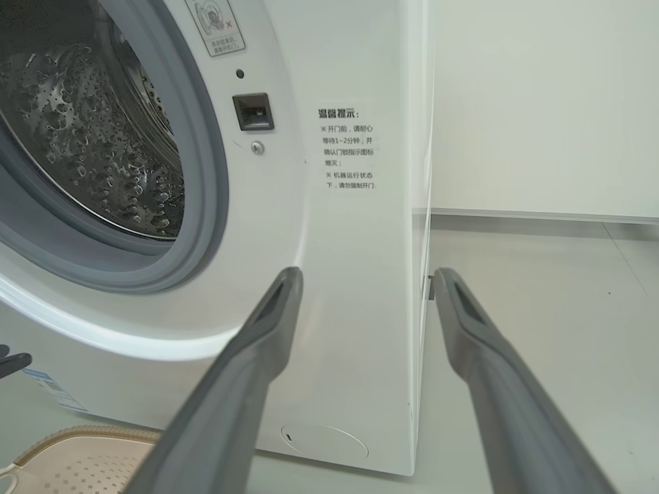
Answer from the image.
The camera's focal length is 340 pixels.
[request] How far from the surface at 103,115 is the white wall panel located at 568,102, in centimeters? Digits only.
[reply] 81
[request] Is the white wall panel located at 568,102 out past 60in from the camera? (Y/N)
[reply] N.
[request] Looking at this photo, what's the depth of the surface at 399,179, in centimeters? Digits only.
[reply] 17
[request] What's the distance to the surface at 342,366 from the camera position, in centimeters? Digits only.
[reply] 28
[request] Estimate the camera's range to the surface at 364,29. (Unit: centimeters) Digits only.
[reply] 14
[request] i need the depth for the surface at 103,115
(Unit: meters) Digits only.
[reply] 0.53
